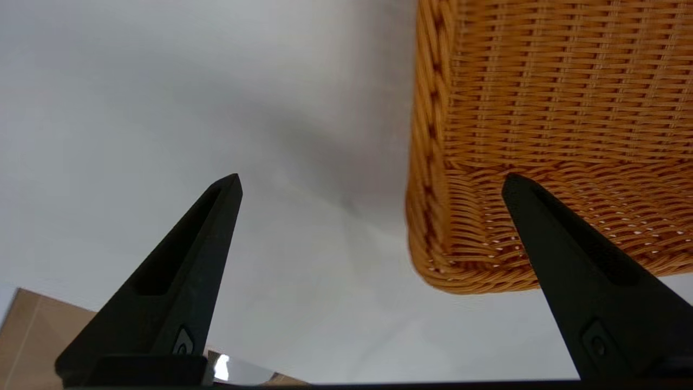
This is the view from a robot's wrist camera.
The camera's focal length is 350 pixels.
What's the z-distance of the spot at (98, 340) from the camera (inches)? Roughly 2.5in
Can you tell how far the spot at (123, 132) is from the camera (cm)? Roughly 21.2cm
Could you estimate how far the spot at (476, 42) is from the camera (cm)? Roughly 20.4cm
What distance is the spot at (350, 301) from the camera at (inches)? Roughly 11.2in
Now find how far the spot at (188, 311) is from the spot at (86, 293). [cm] Roughly 23.7cm
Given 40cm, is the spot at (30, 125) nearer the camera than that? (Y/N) Y
